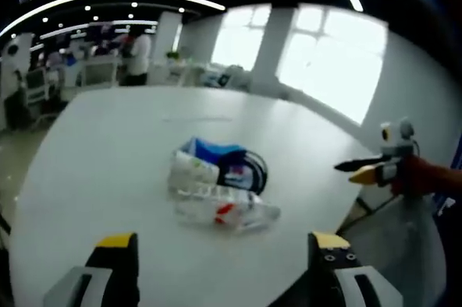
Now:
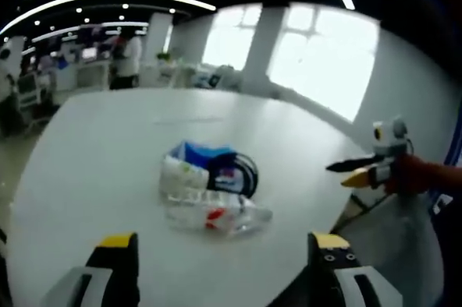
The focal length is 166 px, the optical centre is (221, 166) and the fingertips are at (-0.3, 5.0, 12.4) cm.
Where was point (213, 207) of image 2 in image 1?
[222, 202]
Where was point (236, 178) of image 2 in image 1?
[246, 176]
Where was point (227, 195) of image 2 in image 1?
[236, 191]
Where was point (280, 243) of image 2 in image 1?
[287, 241]
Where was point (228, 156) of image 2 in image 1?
[238, 153]
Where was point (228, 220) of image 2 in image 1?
[237, 215]
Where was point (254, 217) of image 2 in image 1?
[263, 214]
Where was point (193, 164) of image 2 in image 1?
[203, 159]
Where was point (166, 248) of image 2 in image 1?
[173, 243]
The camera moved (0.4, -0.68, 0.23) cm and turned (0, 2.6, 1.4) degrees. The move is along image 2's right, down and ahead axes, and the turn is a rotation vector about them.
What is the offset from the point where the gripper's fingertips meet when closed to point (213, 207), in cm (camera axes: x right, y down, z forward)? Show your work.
In image 1: (222, 202)
Lens distortion: small
Without the rotation = (222, 202) rotated by (0, -2.6, -1.4) degrees = (215, 202)
Disparity in y = 202 - 207 = -5 px, too small to triangulate
Depth ≈ 23.4 cm
Right of the camera = (x - centre x) · depth / focal length = (213 - 221) · 23.4 / 166 = -1.1 cm
Down from the camera = (y - centre y) · depth / focal length = (207 - 166) · 23.4 / 166 = 5.8 cm
Offset = (right, down, depth) - fingertips = (-1.1, 5.8, 23.4) - (-0.3, 5.0, 12.4) = (-0.8, 0.8, 11.0) cm
Between the fingers? no
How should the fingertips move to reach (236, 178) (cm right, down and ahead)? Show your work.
In image 1: (246, 176)
Lens distortion: small
Without the rotation = (246, 176) rotated by (0, -2.6, -1.4) degrees = (239, 175)
Disparity in x = 239 - 236 = 3 px, too small to triangulate
Depth ≈ 36.6 cm
Right of the camera = (x - centre x) · depth / focal length = (236 - 221) · 36.6 / 166 = 3.3 cm
Down from the camera = (y - centre y) · depth / focal length = (178 - 166) · 36.6 / 166 = 2.6 cm
Offset = (right, down, depth) - fingertips = (3.3, 2.6, 36.6) - (-0.3, 5.0, 12.4) = (3.6, -2.4, 24.2) cm
Between the fingers? no
